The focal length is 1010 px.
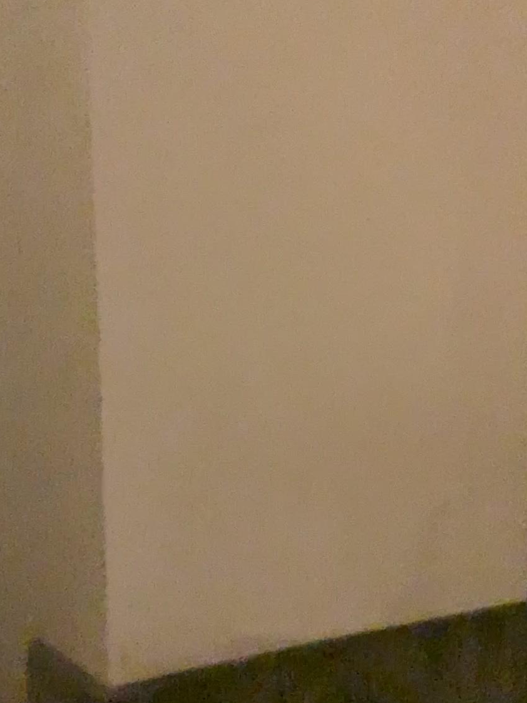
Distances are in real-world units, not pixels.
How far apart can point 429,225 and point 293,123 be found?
432 mm

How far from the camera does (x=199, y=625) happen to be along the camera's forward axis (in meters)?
2.19

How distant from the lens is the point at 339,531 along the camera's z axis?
2.35m

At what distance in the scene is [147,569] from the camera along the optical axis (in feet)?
6.96

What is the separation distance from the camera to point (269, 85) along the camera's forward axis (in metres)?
2.18

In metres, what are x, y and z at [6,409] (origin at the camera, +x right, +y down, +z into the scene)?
(-0.64, 0.15, 2.54)

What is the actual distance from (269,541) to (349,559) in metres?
0.23

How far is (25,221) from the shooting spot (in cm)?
238

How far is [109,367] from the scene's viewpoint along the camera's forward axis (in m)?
2.04

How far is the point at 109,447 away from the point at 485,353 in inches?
39.2

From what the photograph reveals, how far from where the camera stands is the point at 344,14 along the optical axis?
2.25 meters

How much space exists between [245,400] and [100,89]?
71 cm

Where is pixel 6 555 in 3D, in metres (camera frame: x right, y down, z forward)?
(-0.66, 0.52, 2.59)

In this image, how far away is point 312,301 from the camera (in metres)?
2.28

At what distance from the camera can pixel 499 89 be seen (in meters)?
2.48

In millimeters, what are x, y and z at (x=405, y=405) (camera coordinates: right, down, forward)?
(340, 127, 2409)
